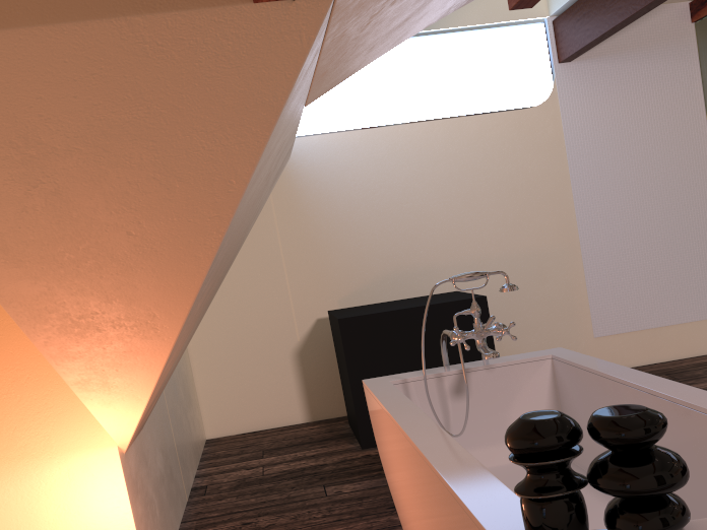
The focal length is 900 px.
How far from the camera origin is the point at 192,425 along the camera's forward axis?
5.47m

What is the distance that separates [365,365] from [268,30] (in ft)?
12.2

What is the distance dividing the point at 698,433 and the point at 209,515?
269cm

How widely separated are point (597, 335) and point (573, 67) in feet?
6.22

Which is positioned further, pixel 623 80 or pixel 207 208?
pixel 623 80

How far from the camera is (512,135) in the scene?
6.31 meters

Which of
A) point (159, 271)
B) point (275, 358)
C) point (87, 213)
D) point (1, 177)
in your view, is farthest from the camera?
point (275, 358)

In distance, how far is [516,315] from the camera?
631 cm

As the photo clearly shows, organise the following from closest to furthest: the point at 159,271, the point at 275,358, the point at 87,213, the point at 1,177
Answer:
1. the point at 1,177
2. the point at 87,213
3. the point at 159,271
4. the point at 275,358

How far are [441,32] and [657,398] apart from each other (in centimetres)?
436

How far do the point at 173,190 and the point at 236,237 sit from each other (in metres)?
0.80

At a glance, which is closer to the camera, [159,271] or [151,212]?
[151,212]

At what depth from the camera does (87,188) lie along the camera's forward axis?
1.77m

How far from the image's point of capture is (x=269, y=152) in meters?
1.99

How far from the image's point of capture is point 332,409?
6.20 m

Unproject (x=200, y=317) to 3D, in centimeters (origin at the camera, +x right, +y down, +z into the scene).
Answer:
(-56, 19, 334)

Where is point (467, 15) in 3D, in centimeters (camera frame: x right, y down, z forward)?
(79, -170, 630)

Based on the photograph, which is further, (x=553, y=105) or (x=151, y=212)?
(x=553, y=105)

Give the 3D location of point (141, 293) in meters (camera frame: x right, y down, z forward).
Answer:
(-0.50, 0.07, 2.18)

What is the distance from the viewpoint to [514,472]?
10.2ft

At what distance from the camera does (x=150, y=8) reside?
1427 mm

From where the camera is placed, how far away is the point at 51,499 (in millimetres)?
3088

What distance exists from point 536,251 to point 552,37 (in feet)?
4.88
